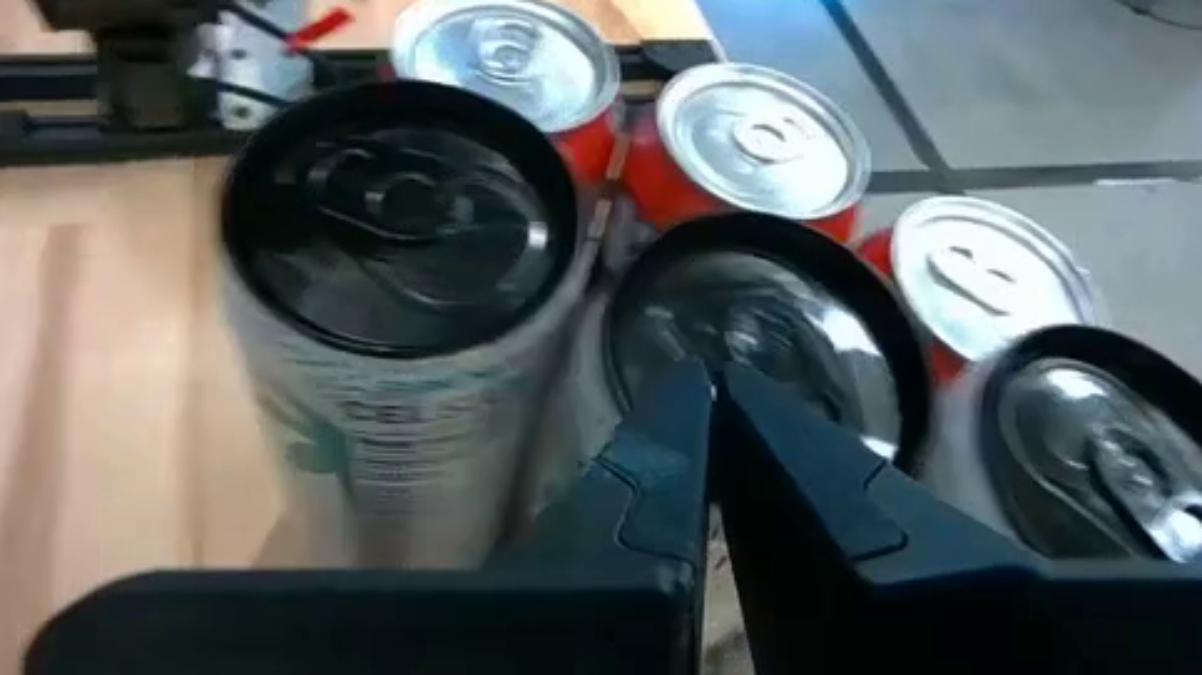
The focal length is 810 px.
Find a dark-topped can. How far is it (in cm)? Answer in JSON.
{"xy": [401, 222], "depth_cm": 12.2}
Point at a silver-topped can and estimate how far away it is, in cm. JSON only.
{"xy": [496, 43], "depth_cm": 20.1}
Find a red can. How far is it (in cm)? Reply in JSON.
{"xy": [750, 145], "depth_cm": 20.3}
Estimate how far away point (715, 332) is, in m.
0.128
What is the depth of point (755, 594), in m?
0.086
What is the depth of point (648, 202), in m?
0.199
